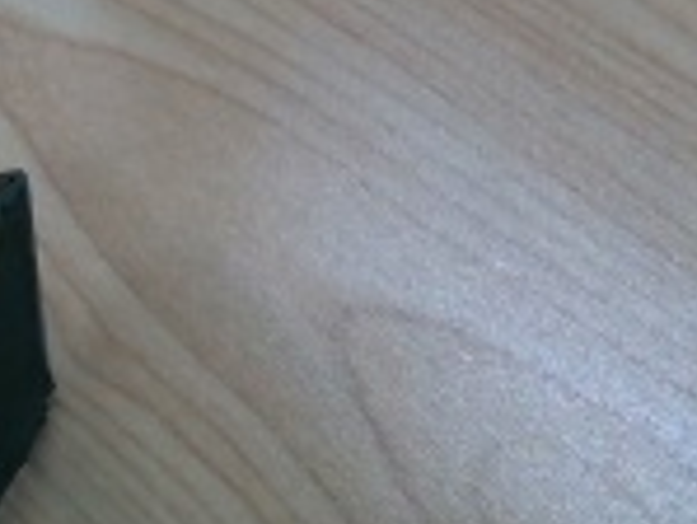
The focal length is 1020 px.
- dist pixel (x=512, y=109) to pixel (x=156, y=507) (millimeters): 55
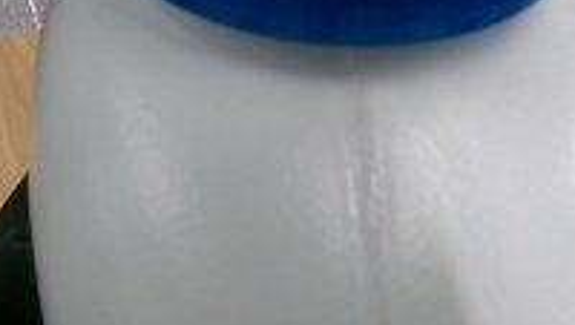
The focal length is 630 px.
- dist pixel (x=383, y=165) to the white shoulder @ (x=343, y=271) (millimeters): 11
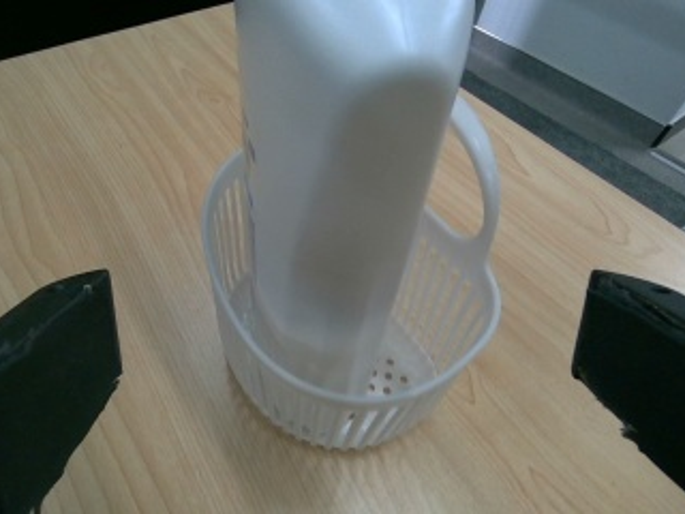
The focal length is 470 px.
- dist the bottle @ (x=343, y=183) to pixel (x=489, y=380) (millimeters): 190
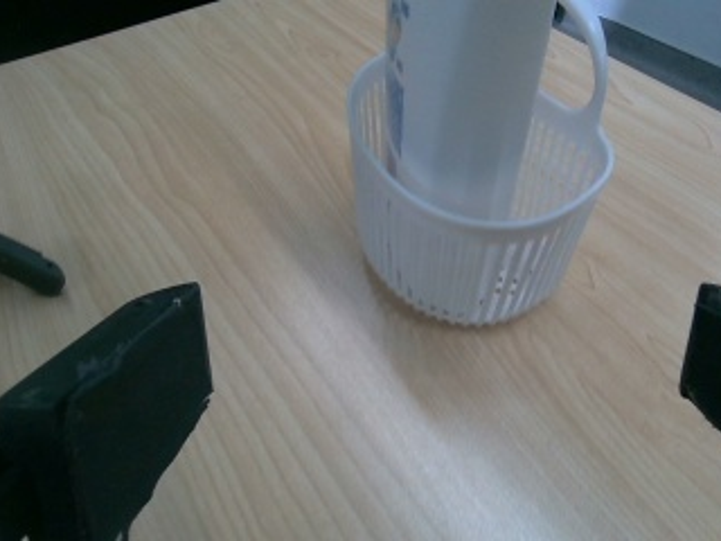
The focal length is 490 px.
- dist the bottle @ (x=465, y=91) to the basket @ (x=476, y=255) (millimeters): 67
